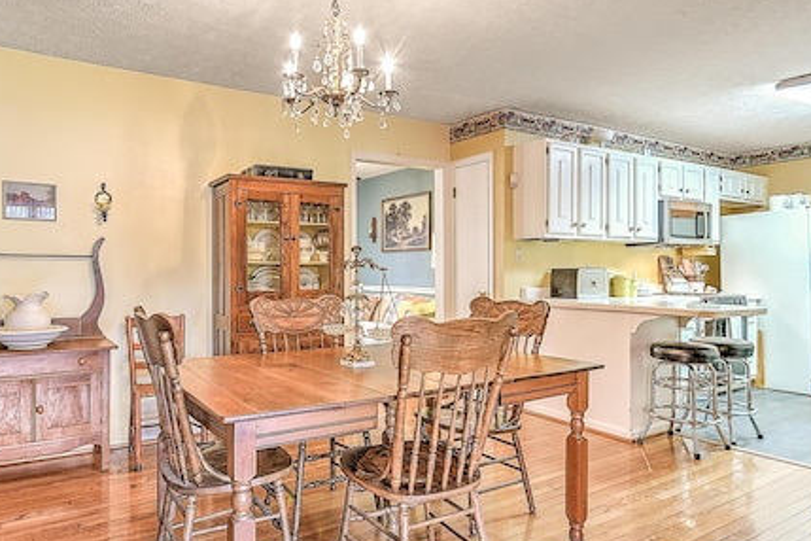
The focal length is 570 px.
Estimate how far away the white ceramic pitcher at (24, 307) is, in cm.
320.3
